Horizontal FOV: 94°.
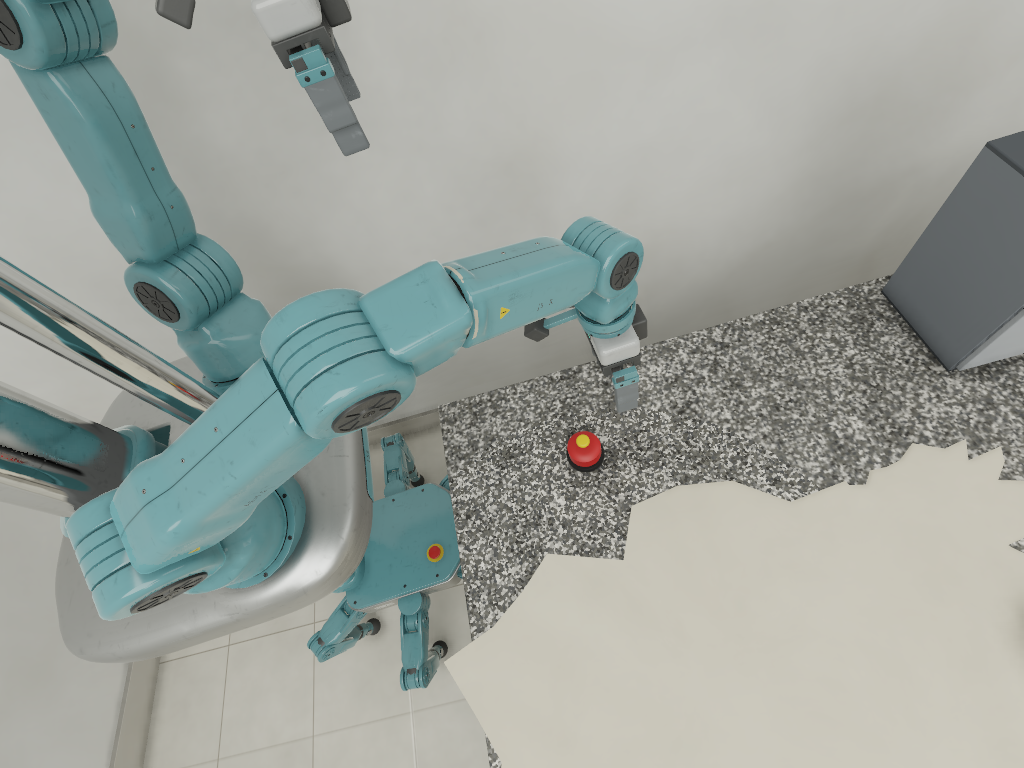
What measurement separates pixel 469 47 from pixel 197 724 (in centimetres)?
192.7

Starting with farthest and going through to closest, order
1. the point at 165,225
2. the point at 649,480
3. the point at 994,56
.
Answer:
the point at 994,56 → the point at 649,480 → the point at 165,225

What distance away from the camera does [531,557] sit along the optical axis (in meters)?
0.77

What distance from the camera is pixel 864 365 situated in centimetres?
80.8

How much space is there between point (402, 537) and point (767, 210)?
1.29m

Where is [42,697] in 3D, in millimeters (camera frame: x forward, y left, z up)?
(1233, 1218, -814)

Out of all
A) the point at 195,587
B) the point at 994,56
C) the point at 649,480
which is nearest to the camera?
the point at 195,587

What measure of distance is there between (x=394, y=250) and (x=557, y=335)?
0.59 m

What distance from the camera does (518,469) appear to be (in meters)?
0.84

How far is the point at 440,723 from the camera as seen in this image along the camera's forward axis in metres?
1.31

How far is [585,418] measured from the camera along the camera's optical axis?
34.02 inches

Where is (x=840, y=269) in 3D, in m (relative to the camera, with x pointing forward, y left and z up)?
(1.493, -1.033, 0.360)

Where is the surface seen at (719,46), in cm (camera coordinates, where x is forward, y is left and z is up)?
(84.6, -37.0, 60.1)

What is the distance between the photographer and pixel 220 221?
0.93m

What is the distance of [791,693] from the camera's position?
2.016 ft

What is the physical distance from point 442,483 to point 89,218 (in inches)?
38.51

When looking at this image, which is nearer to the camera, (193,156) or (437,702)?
(193,156)

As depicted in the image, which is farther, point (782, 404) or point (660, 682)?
point (782, 404)

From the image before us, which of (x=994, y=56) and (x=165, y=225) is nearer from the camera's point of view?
(x=165, y=225)

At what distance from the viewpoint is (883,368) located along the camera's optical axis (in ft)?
2.62

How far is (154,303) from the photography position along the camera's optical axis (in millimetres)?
659

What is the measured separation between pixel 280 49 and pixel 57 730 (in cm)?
176.3

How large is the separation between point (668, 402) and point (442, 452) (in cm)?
104.3
